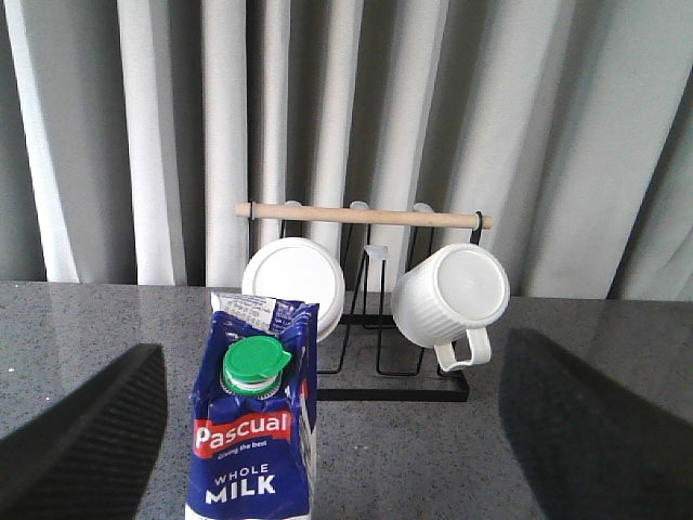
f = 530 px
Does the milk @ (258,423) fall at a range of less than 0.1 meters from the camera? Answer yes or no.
No
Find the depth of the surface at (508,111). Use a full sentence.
The surface at (508,111) appears at a camera distance of 0.604 meters.
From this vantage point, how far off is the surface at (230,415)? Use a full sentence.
The z-distance from the camera to the surface at (230,415) is 0.266 meters.
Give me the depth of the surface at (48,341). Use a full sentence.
From the look of it, the surface at (48,341) is 0.565 meters from the camera.
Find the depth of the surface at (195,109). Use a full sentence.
In camera coordinates, the surface at (195,109) has a depth of 0.620 meters.
